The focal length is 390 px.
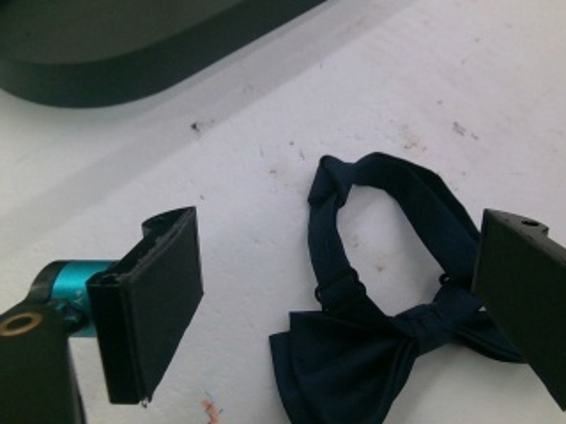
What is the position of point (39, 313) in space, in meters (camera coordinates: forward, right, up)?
(0.064, -0.040, -0.017)

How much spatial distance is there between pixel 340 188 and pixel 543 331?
11.3cm

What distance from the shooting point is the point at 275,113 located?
21.5cm

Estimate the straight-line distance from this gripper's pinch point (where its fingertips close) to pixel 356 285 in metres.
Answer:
0.039

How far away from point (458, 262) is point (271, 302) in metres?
0.083

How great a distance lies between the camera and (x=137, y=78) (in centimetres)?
20.5

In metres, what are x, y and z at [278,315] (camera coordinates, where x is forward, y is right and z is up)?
(0.162, -0.002, -0.044)

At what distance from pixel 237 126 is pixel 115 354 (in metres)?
0.158

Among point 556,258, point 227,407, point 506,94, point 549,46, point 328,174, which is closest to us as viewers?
point 556,258

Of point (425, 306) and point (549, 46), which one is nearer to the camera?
point (425, 306)

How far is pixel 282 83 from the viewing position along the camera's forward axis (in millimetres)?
225

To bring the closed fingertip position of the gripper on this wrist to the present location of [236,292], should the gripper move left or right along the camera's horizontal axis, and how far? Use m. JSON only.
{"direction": "left", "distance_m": 0.035}

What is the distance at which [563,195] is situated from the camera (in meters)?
0.194

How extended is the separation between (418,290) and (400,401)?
4.7 centimetres

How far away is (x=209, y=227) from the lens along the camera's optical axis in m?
0.181

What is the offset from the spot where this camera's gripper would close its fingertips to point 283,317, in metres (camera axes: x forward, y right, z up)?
(0.049, -0.014, -0.037)

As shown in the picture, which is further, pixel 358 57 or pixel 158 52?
pixel 358 57

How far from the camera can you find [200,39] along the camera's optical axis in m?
0.211

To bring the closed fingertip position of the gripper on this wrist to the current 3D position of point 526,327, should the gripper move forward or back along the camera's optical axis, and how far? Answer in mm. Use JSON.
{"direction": "back", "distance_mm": 33}

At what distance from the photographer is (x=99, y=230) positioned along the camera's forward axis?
17.9cm

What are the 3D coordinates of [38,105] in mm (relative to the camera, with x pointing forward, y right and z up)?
(212, -132, 58)

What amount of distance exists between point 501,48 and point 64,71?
26.1 centimetres

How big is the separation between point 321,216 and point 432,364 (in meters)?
0.078

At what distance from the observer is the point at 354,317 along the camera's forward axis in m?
0.146

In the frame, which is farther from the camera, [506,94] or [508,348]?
[506,94]

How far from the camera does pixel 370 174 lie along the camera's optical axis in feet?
0.623

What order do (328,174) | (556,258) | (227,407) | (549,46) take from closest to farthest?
(556,258) → (227,407) → (328,174) → (549,46)
